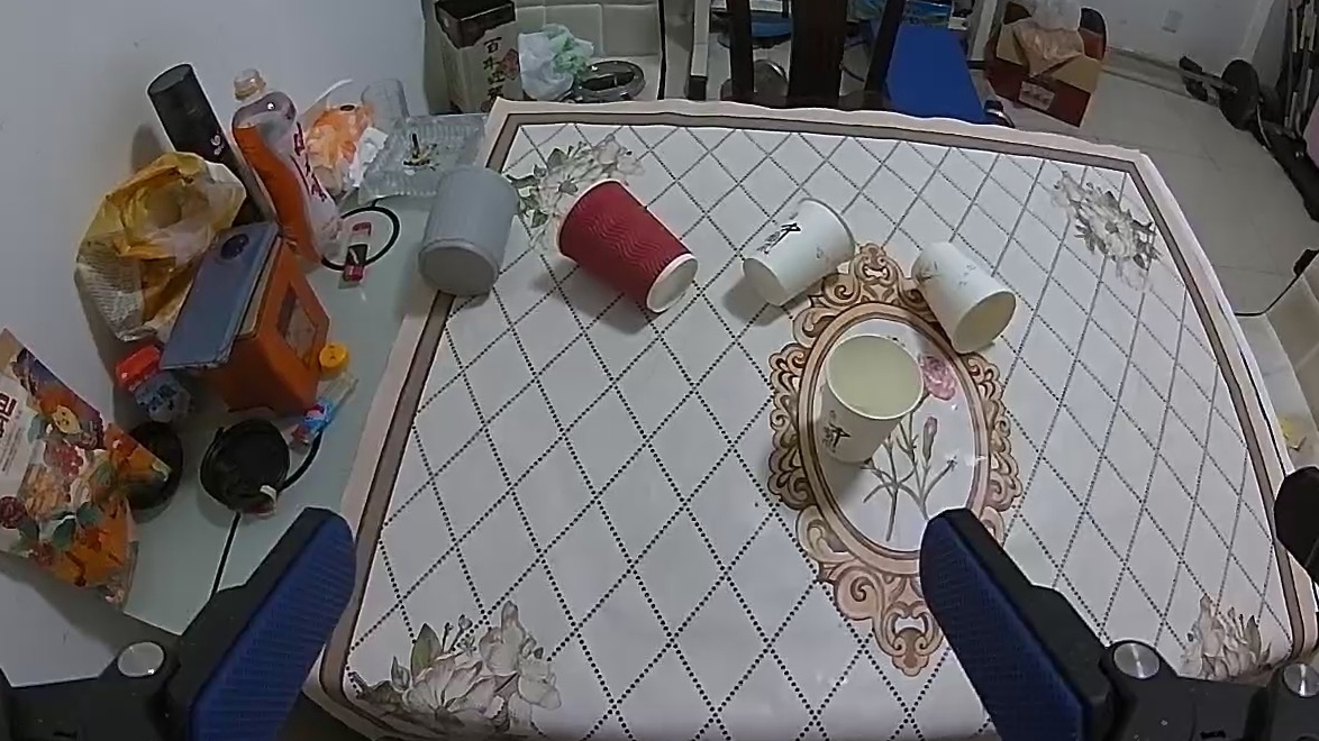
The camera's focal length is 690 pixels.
Camera-to-red ribbed cup at x=612, y=236 range? Answer in a sentence. The camera sees the red ribbed cup at x=612, y=236 at a depth of 0.594 metres.
Is the red ribbed cup at x=612, y=236 more than 0.1 metres wide, edge to edge? No.
Jaw opening for the white paper cup at x=811, y=241? Answer in a sentence. To fit around the white paper cup at x=811, y=241, the fingers should spread 0.059 metres.
Measure longest side of the red ribbed cup at x=612, y=236. Answer in a sentence. Judging from the image, the red ribbed cup at x=612, y=236 is about 0.123 metres long.
What's the span of the white paper cup at x=811, y=241 along its longest direction? Answer in a sentence. The overall length of the white paper cup at x=811, y=241 works out to 0.101 metres.
Work out how far the white paper cup at x=811, y=241 is from the camera's viewpoint. Answer in a sentence. The distance from the camera to the white paper cup at x=811, y=241 is 0.591 metres.
